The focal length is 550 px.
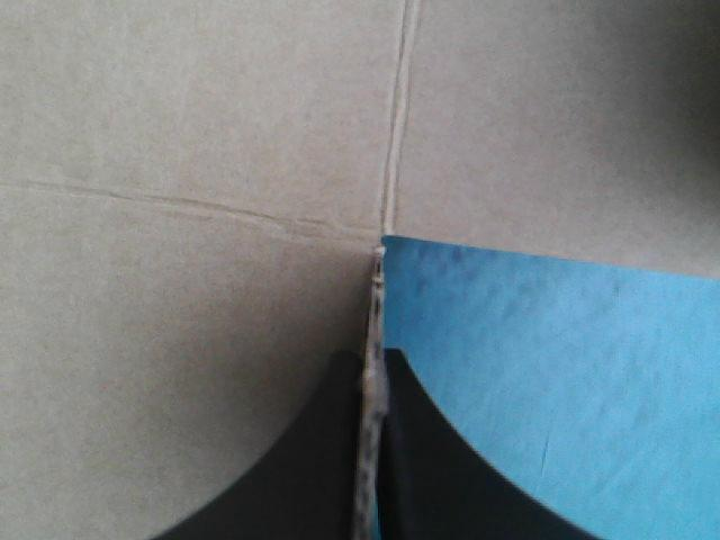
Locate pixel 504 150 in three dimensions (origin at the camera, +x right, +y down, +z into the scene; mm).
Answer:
(46, -30, 175)

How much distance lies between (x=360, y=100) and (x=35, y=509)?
0.556ft

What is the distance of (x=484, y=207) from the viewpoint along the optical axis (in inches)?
6.94

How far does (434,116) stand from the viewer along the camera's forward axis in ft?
0.571

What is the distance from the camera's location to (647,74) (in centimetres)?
17.5

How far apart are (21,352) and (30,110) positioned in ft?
0.250

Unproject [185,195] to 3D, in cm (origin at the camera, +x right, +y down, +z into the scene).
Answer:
(-5.5, -1.5, 17.5)

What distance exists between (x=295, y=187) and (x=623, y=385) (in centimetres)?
12.7

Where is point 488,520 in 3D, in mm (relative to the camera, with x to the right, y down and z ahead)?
(14, 31, 62)

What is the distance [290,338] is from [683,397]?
132mm

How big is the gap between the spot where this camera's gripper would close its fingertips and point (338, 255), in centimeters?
6.2

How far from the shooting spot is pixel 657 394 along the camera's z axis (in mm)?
187

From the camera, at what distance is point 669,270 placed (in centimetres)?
18.0

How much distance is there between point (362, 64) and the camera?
17.2 cm

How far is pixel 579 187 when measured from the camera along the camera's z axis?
0.580ft

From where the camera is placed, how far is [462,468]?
0.075 m

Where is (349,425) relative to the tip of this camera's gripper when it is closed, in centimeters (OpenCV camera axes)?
(-0.3, -0.3, -3.4)

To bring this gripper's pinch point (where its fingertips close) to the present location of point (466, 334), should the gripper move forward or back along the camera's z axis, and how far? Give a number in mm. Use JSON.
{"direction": "forward", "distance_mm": 58}

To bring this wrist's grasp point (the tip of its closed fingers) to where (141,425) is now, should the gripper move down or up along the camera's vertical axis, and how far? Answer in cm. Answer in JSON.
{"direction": "down", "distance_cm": 2.7}

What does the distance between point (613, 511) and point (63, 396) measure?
0.612 ft

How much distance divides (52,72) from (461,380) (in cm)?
16.0

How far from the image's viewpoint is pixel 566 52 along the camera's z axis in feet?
0.571
